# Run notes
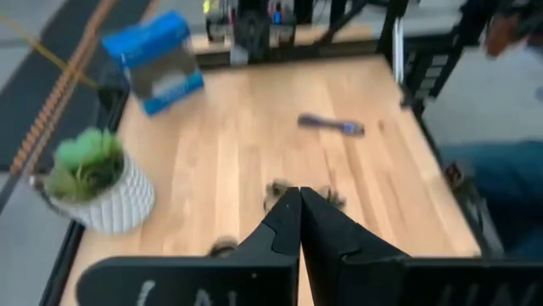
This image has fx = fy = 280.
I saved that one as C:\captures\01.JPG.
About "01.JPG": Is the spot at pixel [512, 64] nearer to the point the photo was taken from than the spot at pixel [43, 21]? Yes
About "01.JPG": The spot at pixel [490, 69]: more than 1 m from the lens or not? Yes
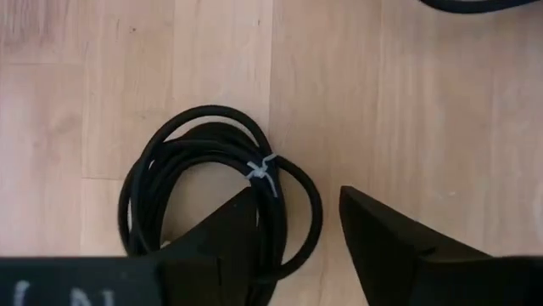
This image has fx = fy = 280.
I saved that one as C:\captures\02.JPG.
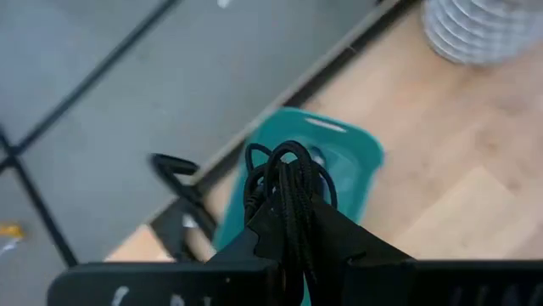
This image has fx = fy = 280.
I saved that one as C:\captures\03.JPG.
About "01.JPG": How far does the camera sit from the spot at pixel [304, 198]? Approx. 0.09 m
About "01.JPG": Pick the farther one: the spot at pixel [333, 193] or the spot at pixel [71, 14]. The spot at pixel [71, 14]
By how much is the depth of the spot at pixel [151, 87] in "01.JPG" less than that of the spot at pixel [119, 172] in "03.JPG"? 0.62 m
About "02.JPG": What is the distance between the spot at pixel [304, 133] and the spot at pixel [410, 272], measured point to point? Approx. 0.08 m
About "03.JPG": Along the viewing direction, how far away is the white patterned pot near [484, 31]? Approx. 0.29 m
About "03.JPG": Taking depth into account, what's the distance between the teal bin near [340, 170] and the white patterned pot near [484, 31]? Approx. 0.22 m
